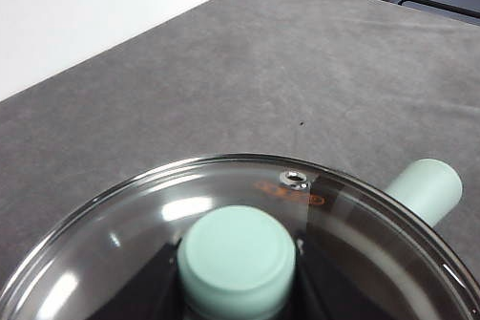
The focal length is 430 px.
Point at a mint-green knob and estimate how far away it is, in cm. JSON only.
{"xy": [237, 252], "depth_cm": 10.9}
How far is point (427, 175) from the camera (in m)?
0.236
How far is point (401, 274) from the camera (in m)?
0.162
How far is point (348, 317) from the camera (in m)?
0.078
